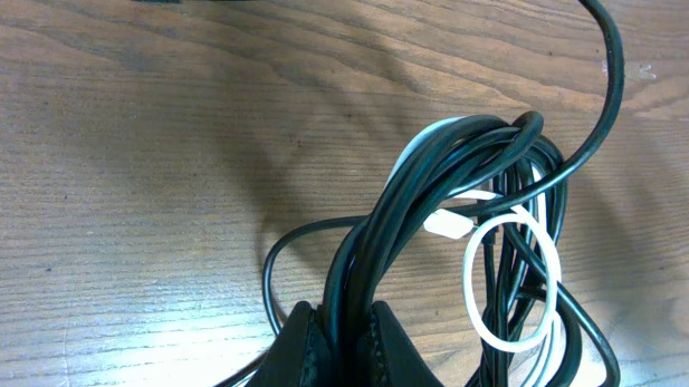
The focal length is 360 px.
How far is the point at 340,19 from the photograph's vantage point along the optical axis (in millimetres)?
232

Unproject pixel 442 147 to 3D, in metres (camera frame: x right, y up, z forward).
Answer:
(0.026, 0.012, 0.098)

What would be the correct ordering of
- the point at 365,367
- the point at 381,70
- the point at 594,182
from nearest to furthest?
the point at 365,367 < the point at 381,70 < the point at 594,182

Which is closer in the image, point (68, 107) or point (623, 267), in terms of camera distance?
point (68, 107)

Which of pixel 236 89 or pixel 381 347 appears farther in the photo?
pixel 236 89

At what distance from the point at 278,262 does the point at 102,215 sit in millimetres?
92

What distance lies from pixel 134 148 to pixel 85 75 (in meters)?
0.042

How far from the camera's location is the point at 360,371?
2.40 inches

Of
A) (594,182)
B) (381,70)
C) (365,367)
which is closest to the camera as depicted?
(365,367)

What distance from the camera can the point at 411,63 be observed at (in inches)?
9.90

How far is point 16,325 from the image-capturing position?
6.36 inches

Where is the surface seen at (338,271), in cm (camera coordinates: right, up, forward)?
(-0.1, -1.9, 8.6)

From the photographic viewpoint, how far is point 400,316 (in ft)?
0.778

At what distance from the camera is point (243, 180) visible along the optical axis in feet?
0.668

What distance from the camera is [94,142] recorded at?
0.581ft

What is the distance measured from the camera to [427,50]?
257 millimetres

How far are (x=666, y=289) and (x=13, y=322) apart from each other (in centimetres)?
50.8

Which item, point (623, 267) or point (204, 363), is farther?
point (623, 267)

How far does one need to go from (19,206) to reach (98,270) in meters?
0.044

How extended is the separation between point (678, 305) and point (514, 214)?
1.255ft

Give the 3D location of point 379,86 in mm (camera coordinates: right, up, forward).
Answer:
(23, 71, 240)

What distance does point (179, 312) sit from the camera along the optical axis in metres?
0.187

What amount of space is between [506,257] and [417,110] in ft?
0.456
